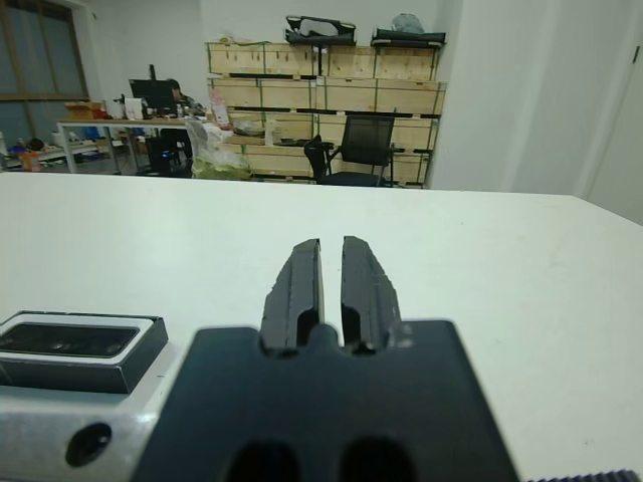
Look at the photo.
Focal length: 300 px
nearer the camera, the spot at pixel (503, 294) or the spot at pixel (568, 62): The spot at pixel (503, 294).
nearer item, the spot at pixel (60, 157) vs the spot at pixel (394, 55): The spot at pixel (394, 55).
depth order the spot at pixel (219, 223) vs the spot at pixel (620, 403) - farther: The spot at pixel (219, 223).
depth reading for the spot at pixel (489, 226): 46.8 centimetres.
